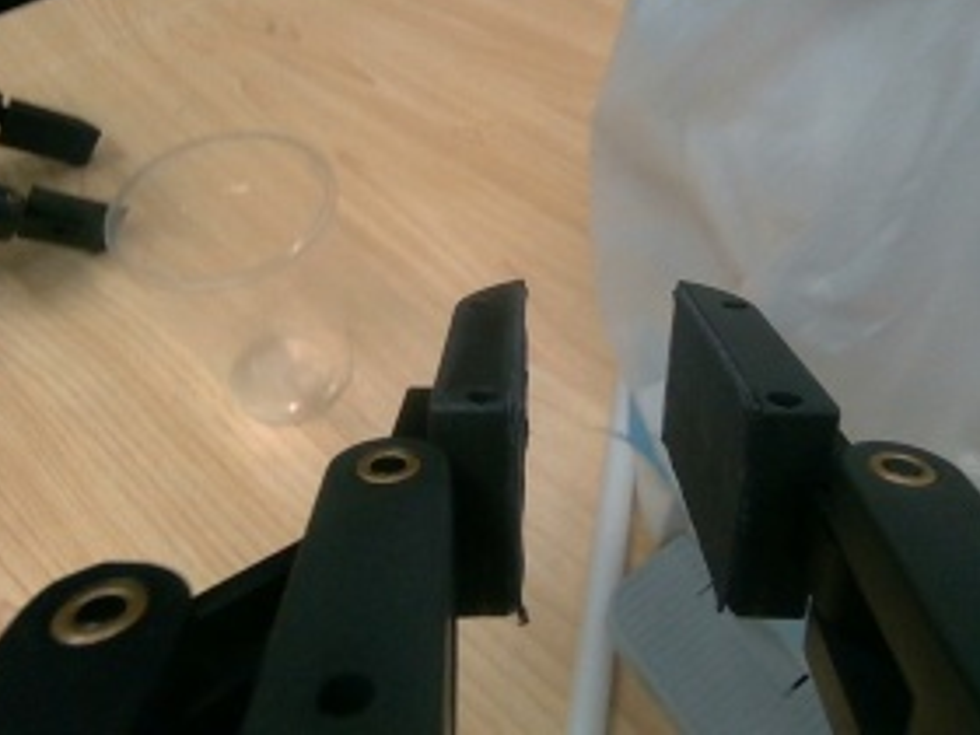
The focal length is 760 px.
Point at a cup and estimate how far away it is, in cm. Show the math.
Pixel: (222, 218)
Opposite edges: (215, 138), (239, 403)
Apparent size = √((239 - 215)² + (403 - 138)²) = 266 px
True size ≈ 9.6 cm
Depth = focal length × true size / apparent size = 760 × 9.6 / 266 = 27.4 cm
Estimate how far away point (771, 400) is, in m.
0.077
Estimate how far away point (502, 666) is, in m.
0.239
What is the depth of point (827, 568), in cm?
7.4
